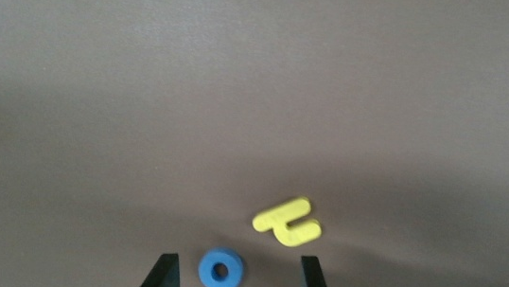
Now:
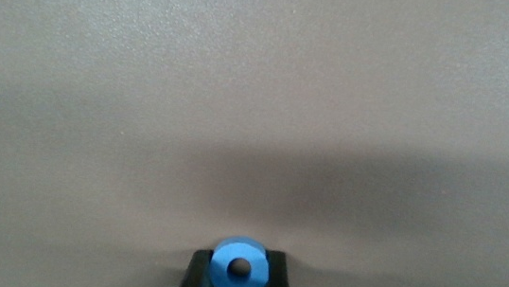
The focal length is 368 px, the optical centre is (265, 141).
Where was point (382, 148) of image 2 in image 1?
[338, 190]
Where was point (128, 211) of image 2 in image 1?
[156, 222]
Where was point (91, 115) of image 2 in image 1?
[135, 154]
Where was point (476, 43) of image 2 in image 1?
[411, 117]
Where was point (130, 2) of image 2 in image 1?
[165, 79]
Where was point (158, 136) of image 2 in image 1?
[179, 172]
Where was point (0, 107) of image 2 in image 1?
[77, 145]
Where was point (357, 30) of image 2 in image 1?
[321, 105]
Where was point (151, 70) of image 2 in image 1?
[177, 126]
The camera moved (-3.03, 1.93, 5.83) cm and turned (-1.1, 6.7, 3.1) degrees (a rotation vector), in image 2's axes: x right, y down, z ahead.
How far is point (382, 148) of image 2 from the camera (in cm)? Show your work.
In image 1: (338, 190)
Lens distortion: small
Without the rotation = (338, 190) rotated by (1.1, -6.7, -3.1) degrees = (296, 179)
Parallax in x = 296 - 382 = -86 px
Pixels from centre = 296 - 265 = 31 px
Depth = (focal length × move right - pixels from centre × move ahead) / parallax = (368 × (-3.03) - 31 × 5.83) / (-86) = (-1115.04 - 180.73) / (-86) = -1295.77 / (-86) = 15.1 cm
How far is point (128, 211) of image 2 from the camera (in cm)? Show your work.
In image 1: (156, 222)
Lens distortion: small
Without the rotation = (156, 222) rotated by (1.1, -6.7, -3.1) degrees = (113, 225)
Parallax in x = 113 - 128 = -15 px
Pixels from centre = 113 - 265 = -152 px
Depth = (focal length × move right - pixels from centre × move ahead) / parallax = (368 × (-3.03) - (-152) × 5.83) / (-15) = (-1115.04 - (-886.16)) / (-15) = -228.88 / (-15) = 15.3 cm
